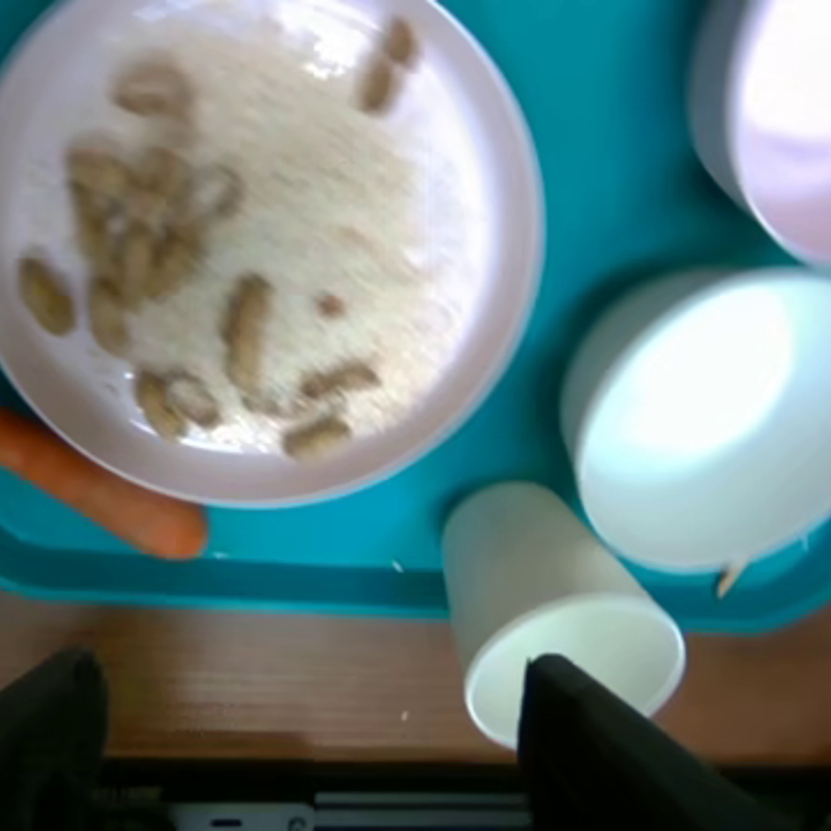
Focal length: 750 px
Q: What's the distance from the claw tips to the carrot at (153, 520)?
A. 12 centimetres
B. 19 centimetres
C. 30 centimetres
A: B
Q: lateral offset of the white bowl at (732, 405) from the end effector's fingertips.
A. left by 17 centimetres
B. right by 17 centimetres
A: B
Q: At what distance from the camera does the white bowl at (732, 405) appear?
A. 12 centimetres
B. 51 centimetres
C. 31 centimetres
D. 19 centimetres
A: C
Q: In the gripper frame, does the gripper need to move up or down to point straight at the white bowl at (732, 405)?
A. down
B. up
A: A
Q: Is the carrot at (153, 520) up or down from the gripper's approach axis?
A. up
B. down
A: B
